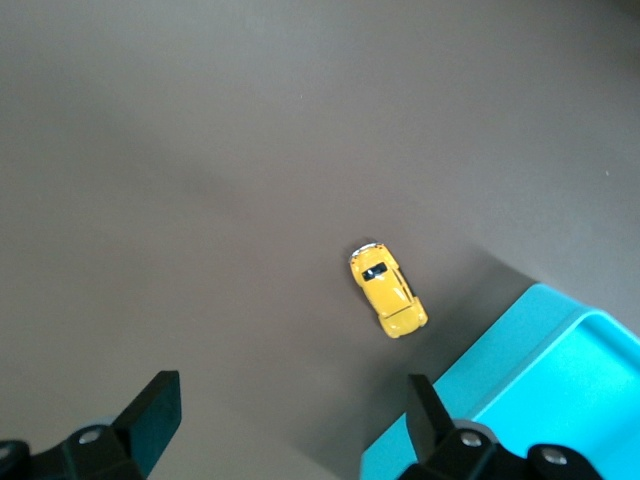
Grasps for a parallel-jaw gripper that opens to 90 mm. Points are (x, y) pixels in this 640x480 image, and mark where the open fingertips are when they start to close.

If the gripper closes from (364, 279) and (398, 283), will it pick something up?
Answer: No

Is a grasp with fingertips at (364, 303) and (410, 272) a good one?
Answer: Yes

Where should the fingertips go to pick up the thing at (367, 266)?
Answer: [[360, 301], [412, 275]]

